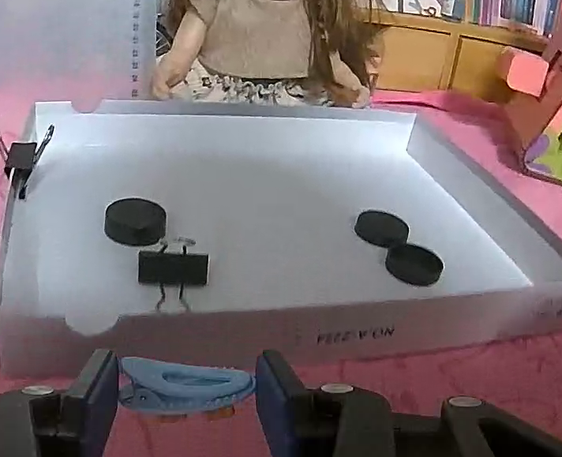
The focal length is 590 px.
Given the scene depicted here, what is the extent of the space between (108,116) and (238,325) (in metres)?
0.23

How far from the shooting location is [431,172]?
0.46 metres

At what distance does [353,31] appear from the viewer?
0.49 meters

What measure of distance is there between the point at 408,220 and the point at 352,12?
0.21 m

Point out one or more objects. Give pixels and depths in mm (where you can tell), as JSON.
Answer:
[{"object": "white shallow box", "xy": [273, 337]}, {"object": "black binder clip", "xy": [174, 267], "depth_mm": 280}, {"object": "blue plastic clip", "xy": [186, 386], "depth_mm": 157}]

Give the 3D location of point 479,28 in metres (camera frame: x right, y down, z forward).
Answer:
(0.235, -0.227, 0.626)

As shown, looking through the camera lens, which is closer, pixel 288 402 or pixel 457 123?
pixel 288 402

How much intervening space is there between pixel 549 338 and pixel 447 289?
6.7 cm

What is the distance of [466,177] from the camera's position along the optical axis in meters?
0.41

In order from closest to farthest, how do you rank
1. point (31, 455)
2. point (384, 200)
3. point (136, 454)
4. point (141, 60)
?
point (31, 455) < point (136, 454) < point (384, 200) < point (141, 60)

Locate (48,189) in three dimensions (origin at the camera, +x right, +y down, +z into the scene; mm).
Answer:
(-140, -24, 338)

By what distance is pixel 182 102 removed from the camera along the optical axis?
0.41 metres

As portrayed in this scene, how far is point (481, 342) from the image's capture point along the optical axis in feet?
0.95

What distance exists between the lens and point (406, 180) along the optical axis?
1.439ft

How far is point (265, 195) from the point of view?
379 millimetres

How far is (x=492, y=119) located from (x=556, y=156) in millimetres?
135

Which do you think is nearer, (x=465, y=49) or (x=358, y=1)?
(x=358, y=1)

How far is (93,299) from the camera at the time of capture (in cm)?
26.3
